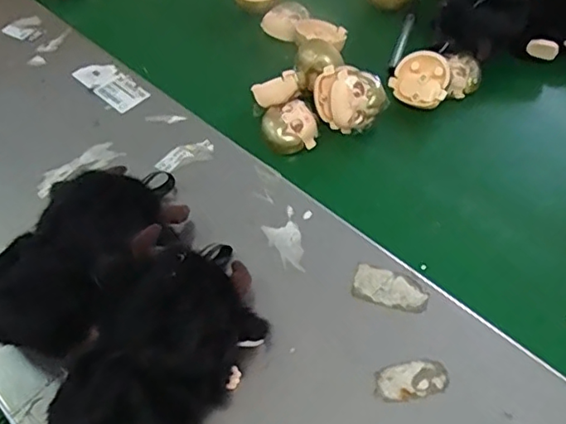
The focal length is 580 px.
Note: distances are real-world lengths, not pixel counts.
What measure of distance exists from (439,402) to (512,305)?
100 mm

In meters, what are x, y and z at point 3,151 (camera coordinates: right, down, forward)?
(-0.234, -0.050, 0.484)

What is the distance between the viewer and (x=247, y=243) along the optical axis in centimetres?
40.1

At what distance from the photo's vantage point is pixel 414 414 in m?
0.325

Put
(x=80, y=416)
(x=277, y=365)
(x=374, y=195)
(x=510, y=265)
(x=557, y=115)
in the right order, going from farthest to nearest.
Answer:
(x=557, y=115), (x=374, y=195), (x=510, y=265), (x=277, y=365), (x=80, y=416)

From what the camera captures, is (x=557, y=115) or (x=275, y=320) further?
(x=557, y=115)

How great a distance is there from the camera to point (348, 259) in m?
0.389

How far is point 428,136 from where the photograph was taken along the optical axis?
1.602 ft

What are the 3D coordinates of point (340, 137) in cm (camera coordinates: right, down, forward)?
(4.9, -6.4, 49.0)

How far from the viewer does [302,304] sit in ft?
1.215

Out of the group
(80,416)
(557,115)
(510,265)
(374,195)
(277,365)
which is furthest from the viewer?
(557,115)

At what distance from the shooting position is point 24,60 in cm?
53.8

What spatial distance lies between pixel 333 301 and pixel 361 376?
5.2 cm

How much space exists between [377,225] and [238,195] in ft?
0.352

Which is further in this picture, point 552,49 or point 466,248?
point 552,49

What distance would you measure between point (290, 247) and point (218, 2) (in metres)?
0.343

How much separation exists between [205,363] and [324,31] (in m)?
0.359

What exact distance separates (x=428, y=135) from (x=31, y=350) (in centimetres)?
34.3

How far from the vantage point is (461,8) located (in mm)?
514

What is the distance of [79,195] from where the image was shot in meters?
0.380

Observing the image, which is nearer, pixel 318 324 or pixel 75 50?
pixel 318 324

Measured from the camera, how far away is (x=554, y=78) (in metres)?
0.513

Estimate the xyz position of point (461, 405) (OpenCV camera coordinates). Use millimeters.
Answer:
(101, 109, 326)
